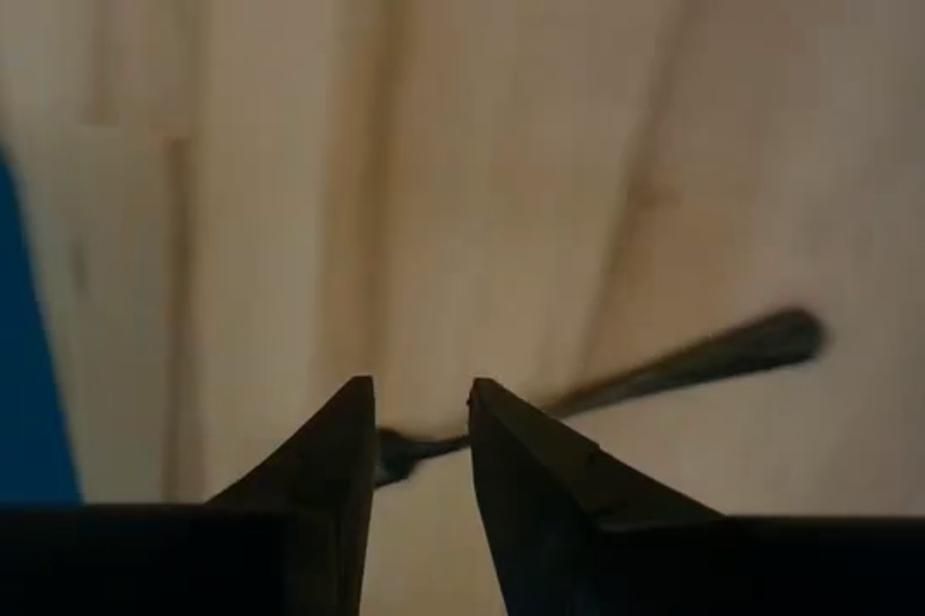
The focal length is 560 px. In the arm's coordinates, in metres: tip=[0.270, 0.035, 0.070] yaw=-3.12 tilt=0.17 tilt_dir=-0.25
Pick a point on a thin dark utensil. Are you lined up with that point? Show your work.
Thin dark utensil: pixel (775, 343)
Going straight down, the gripper lands at: (454, 295)
Gap right in the picture ≈ 0.105 m
Gap up in the picture ≈ -0.013 m
Picture right, in the arm's axes = (cos(yaw), sin(yaw)) = (cos(-3.12), sin(-3.12)) = (-1.000, -0.022)
Picture up, in the arm's axes = (-sin(yaw), cos(yaw)) = (0.022, -1.000)
Move = gap right · picture right + gap up · picture up = 0.105 · (-1.000, -0.022) + (-0.013) · (0.022, -1.000) = (-0.105, 0.011) m
Goal = tip + move = (0.270, 0.035) + (-0.105, 0.011) = (0.165, 0.046) m
Length of the move = √((-0.105)² + 0.011²) = 0.106 m
Lined up (within 0.02 m)? 0.106 ≥ 0.02, so no
